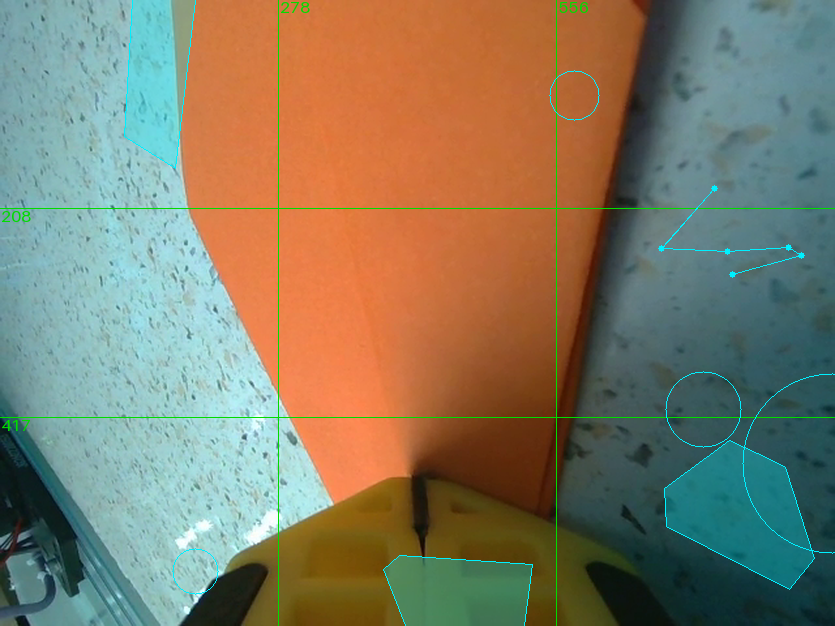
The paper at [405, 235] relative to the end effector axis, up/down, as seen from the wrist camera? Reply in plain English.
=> To line the gripper up with the paper at [405, 235] in its own frame, it must move 4.9 cm up.
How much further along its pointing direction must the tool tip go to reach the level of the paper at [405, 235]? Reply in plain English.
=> Moving straight along its axis, the tool tip reaches the level of the paper at [405, 235] after 0.6 cm.
